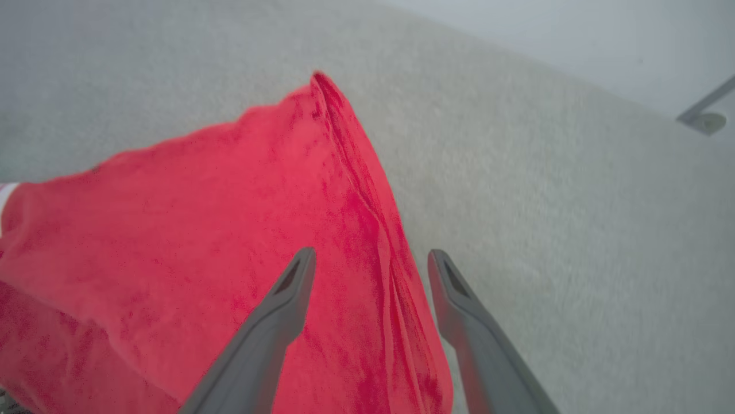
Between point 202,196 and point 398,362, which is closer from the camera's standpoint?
point 398,362

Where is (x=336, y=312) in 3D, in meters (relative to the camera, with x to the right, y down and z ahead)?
(-0.019, 0.067, 0.182)

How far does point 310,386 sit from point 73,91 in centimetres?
32.6

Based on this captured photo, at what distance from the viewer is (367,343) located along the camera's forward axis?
17.4cm

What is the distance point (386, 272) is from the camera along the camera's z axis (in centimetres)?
18.6

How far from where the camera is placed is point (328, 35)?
0.868 feet

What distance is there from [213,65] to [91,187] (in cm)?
13.8

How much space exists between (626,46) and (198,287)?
536mm

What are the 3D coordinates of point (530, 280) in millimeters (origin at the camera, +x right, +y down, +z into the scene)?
(111, 50, 190)

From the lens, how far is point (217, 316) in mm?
169

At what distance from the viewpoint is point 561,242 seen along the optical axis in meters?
0.199

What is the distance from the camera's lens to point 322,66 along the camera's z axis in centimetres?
24.8

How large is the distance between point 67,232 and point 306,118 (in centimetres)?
17.8

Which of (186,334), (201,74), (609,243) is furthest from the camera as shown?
(201,74)

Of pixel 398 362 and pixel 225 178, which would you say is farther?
pixel 225 178

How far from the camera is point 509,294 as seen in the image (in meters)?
0.188

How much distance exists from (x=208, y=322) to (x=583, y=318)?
238 mm

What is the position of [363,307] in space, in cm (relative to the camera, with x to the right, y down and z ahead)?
(-0.1, 6.4, 18.2)

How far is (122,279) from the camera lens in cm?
17.0

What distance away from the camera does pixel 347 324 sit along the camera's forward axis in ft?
0.589

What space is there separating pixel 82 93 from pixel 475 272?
1.197ft

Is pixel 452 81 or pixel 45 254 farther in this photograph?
pixel 452 81

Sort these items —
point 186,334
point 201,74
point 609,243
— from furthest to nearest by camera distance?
point 201,74, point 609,243, point 186,334
